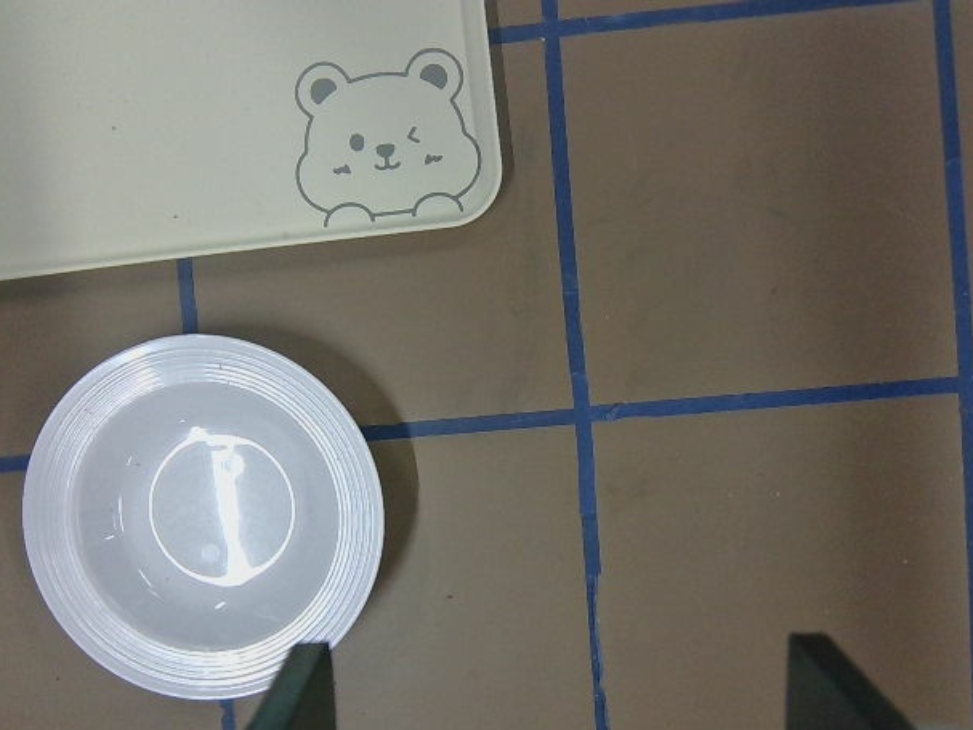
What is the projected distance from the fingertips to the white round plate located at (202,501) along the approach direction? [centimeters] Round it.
32 cm more.
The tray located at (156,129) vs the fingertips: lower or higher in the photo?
In the photo, the tray located at (156,129) appears higher than the fingertips.
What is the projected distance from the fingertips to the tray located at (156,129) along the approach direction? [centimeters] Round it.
33 cm more.
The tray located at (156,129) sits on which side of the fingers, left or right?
Hmm, left.
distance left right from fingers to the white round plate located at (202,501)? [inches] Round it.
I'd say 8 in left.
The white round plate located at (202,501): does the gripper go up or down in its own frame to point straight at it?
The gripper should go down.
